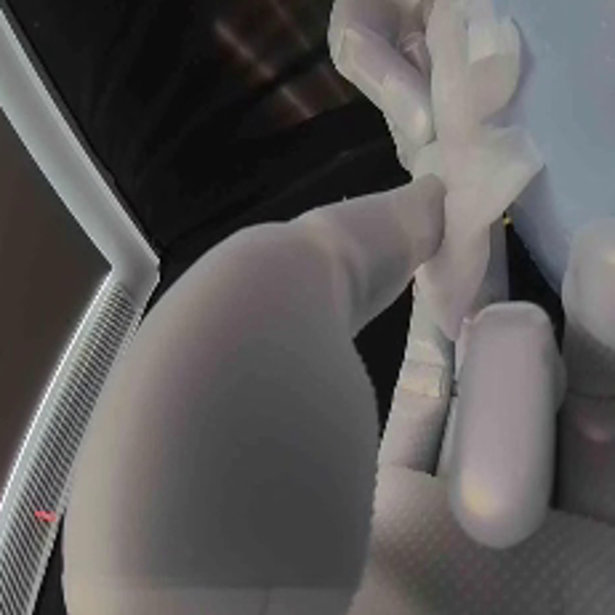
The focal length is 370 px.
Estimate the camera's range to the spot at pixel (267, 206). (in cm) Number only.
138.8
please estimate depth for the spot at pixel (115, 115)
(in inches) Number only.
48.7
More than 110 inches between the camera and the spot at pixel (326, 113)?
No.
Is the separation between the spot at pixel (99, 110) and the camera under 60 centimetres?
No.
